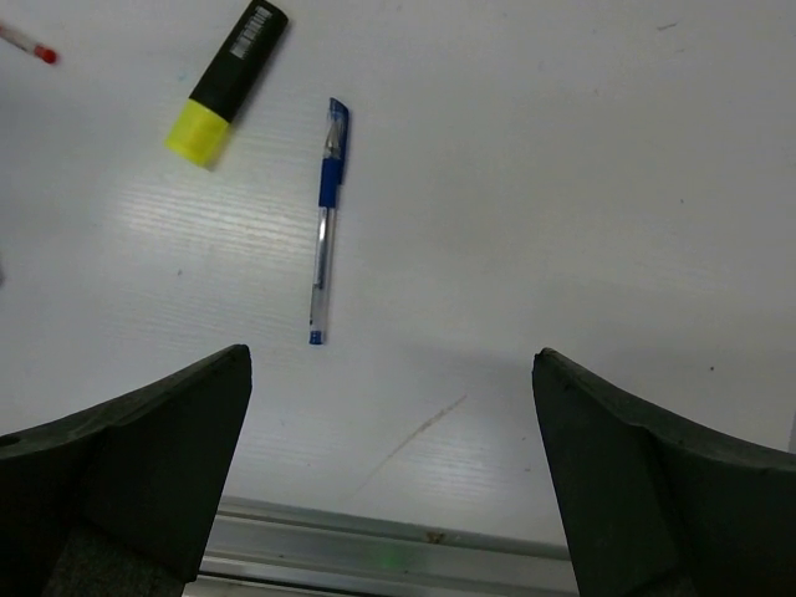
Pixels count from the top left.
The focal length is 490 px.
tool tip to the blue pen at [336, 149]: 7.2 in
